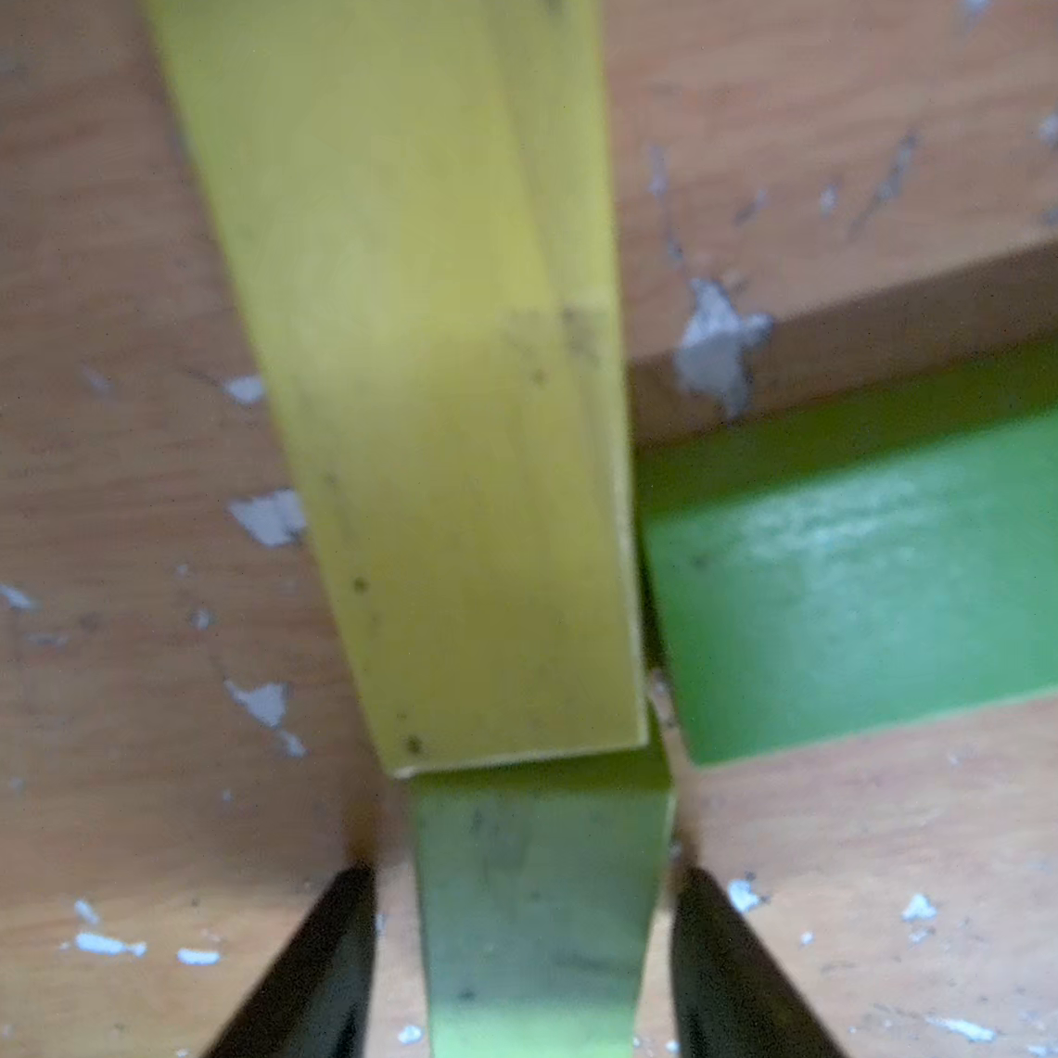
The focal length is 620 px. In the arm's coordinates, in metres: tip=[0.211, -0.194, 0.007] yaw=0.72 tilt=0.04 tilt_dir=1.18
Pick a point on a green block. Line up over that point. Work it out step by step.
Green block: at (529, 908)
Where the gripper would land: (511, 903)
Offset right in the image: about 0.002 m
Offset up in the image: about 0.021 m
Image right, in the arm's axes = (cos(yaw), sin(yaw)) = (cos(0.72), sin(0.72)) = (0.752, 0.659)
Image up, in the arm's axes = (-sin(yaw), cos(yaw)) = (-0.659, 0.752)
Move = offset right * image right + offset up * image up = 0.002 * (0.752, 0.659) + 0.021 * (-0.659, 0.752) = (-0.012, 0.017) m
Goal = tip + move = (0.211, -0.194) + (-0.012, 0.017) = (0.199, -0.177) m
Length of the move = sqrt((-0.012)^2 + 0.017^2) = 0.021 m
Lined up to begin with (within 0.02 m)? 0.021 >= 0.02, so no
